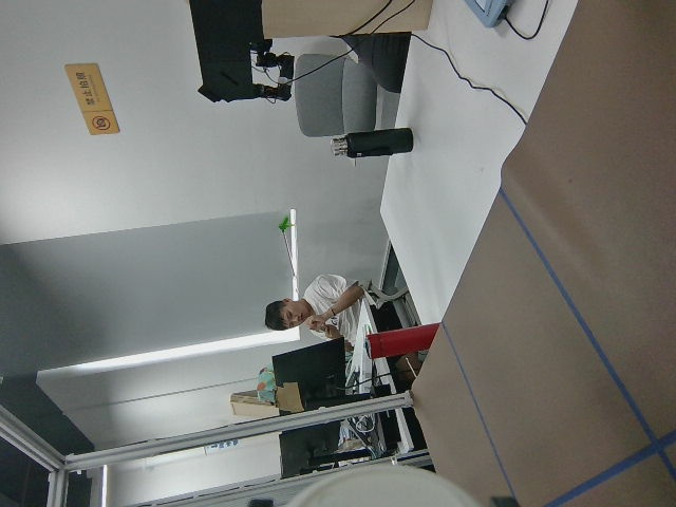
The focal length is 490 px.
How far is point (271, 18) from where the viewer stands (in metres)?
1.08

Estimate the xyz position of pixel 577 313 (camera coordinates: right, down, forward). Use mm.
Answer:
(300, 77, 616)

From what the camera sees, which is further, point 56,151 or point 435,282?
point 56,151

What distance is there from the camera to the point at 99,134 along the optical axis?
2.64 metres

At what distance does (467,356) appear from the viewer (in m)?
0.96

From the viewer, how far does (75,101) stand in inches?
97.52

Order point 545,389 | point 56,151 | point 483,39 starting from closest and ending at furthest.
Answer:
point 545,389 < point 483,39 < point 56,151

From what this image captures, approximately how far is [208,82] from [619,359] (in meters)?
1.02

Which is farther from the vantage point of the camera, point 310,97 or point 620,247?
point 310,97

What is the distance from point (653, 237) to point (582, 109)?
168mm

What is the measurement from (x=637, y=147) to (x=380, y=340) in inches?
33.13

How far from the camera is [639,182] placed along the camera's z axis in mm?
491

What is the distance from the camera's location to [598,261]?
0.56 meters

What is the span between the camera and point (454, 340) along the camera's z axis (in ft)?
3.33

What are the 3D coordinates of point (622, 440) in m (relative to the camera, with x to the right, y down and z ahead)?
(0.329, 0.220, 0.565)

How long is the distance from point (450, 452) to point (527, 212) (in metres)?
0.68

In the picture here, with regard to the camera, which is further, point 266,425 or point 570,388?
point 266,425

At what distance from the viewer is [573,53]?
0.56 metres

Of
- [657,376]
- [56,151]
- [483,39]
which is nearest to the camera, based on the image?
[657,376]

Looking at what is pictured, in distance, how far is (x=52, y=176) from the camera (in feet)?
9.10

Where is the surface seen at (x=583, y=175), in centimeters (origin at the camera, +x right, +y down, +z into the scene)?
(28.4, -8.9, 56.8)

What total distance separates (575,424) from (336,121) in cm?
219.1

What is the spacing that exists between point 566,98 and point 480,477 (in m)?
0.76
